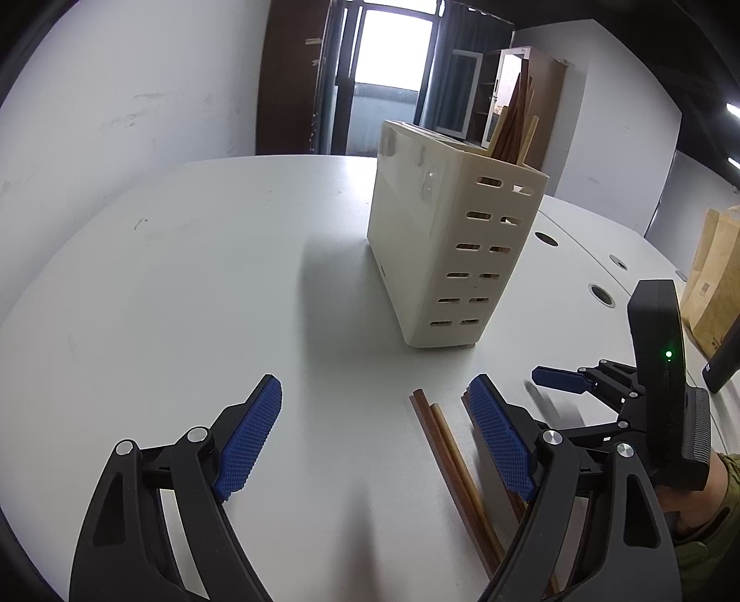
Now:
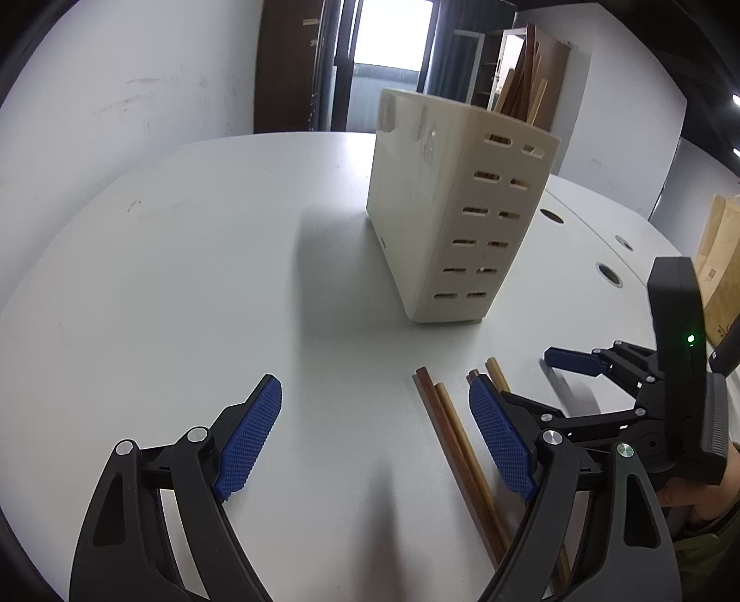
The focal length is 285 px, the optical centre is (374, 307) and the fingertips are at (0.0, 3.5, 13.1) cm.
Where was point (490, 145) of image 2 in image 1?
[482, 187]
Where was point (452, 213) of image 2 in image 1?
[446, 249]
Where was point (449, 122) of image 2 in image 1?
[445, 165]
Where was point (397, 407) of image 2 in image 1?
[394, 426]
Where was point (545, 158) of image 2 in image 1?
[534, 195]
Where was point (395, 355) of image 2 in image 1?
[393, 378]
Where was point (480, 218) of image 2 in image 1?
[472, 253]
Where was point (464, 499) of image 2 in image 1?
[457, 508]
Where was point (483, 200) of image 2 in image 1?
[475, 237]
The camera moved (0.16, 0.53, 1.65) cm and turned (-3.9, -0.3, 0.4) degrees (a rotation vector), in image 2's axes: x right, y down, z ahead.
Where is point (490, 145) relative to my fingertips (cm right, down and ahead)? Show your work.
Match in image 1: (482, 187)
Lens distortion: too large to triangulate
Depth ~ 12.1 cm
Right of the camera ~ 6.0 cm
Down from the camera ~ -8.4 cm
Offset = (right, down, depth) - fingertips = (6.0, -8.4, 12.1) - (0.0, 3.5, 13.1) = (6.0, -11.9, -1.0) cm
If I closed now, would that point be between the fingertips? no
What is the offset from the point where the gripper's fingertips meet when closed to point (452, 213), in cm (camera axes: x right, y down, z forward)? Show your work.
Match in image 1: (446, 249)
Lens distortion: too large to triangulate
Depth ~ 14.9 cm
Right of the camera ~ 4.3 cm
Down from the camera ~ -5.2 cm
Offset = (right, down, depth) - fingertips = (4.3, -5.2, 14.9) - (0.0, 3.5, 13.1) = (4.3, -8.7, 1.8) cm
If I closed now, would that point be between the fingertips? no
